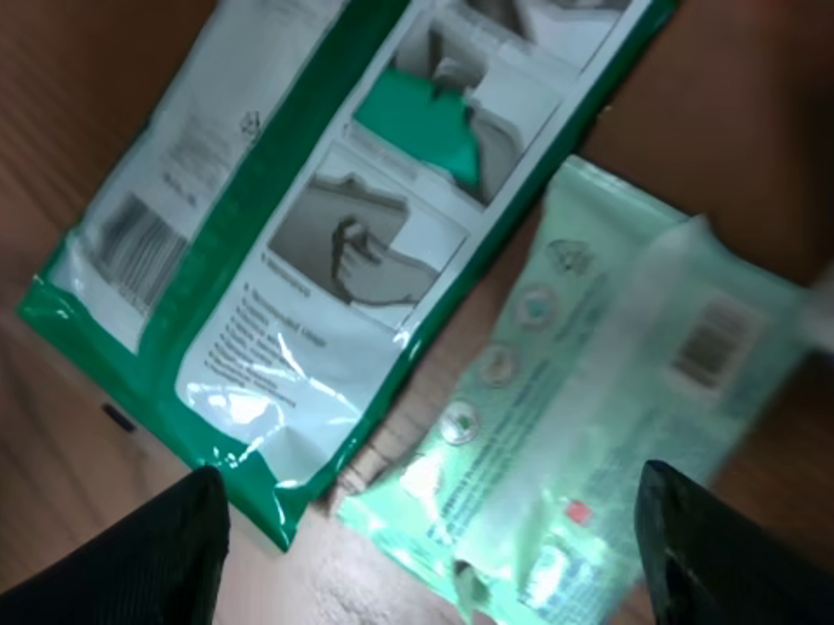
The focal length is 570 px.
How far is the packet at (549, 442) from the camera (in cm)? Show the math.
Real size ≈ 13.0 cm
Opposite edges: (439, 593), (707, 227)
Size in the image = sqrt((707 - 439)^2 + (593 - 227)^2) = 454 px
Depth = focal length * real size / size in the image = 570 * 13.0 / 454 = 16.3 cm
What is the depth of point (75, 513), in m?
0.215
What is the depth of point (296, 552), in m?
0.193
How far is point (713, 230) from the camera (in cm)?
16.8
